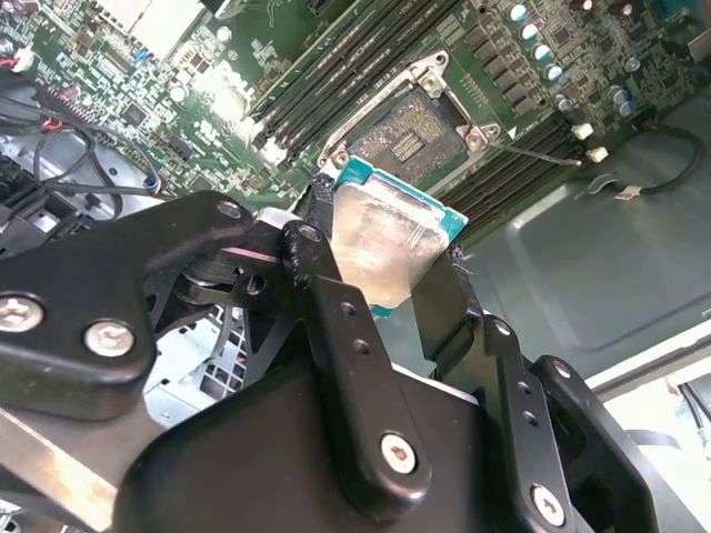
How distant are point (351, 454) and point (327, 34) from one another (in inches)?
9.29

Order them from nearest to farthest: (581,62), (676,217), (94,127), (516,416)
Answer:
1. (516,416)
2. (676,217)
3. (581,62)
4. (94,127)

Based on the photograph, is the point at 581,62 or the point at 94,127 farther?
the point at 94,127

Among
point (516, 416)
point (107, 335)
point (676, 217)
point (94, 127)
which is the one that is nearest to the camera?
point (107, 335)

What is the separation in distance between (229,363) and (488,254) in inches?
8.38

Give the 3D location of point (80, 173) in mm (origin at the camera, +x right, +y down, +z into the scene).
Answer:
(-183, -61, 293)

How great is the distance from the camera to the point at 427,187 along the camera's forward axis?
29.8cm

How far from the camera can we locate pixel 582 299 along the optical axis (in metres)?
0.233

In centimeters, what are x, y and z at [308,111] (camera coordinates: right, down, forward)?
(-2.8, -9.4, 26.9)

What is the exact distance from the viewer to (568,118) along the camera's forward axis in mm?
258

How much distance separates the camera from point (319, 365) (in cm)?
7.6

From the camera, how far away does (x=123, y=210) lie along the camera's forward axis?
326 mm

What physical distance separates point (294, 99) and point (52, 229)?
0.513 feet

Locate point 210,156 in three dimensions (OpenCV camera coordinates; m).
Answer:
(-0.094, -0.071, 0.289)

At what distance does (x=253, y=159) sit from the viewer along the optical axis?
29.0 cm

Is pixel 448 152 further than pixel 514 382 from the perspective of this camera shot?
Yes

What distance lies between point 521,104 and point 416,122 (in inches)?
2.51

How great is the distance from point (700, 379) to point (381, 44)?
1.371 ft

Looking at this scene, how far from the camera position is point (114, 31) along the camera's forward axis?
0.812 feet

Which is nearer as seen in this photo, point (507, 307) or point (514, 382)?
point (514, 382)

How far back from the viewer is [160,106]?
0.271 meters

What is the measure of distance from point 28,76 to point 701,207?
15.01 inches

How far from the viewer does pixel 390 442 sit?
0.063m
